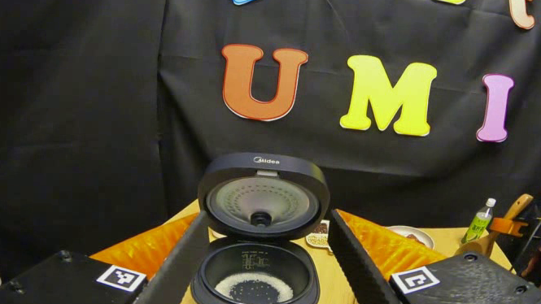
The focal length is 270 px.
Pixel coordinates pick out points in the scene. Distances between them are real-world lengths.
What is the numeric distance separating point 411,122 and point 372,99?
0.176 metres

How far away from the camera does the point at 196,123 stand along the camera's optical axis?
3.188 ft

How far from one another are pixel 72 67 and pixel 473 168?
1484 millimetres

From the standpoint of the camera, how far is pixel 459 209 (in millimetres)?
852

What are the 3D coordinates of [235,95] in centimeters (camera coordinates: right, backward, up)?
(-13.1, -93.2, 23.4)

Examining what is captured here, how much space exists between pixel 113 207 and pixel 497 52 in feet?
5.436

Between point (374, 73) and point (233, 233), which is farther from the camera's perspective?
point (374, 73)

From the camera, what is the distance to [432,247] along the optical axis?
651 mm

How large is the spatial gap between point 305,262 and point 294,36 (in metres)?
0.810

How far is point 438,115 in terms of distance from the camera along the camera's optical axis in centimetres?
80.0

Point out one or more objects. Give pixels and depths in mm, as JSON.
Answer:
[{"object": "rice cooker", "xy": [255, 288], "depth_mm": 477}]

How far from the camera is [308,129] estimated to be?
91.4 cm

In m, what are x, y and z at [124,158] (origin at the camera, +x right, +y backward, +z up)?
(-0.550, -0.880, -0.050)

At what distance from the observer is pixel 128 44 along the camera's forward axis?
0.751 m

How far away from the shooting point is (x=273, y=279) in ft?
1.673

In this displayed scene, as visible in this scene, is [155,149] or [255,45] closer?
[255,45]

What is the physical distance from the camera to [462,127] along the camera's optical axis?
0.778 metres
